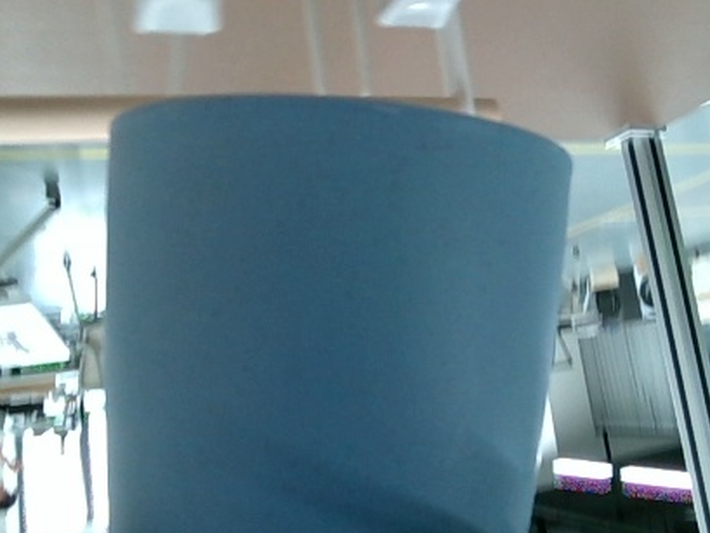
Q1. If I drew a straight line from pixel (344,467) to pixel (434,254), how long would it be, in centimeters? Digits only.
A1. 3.1

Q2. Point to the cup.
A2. (339,374)

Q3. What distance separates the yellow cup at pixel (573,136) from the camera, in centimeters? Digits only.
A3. not in the image

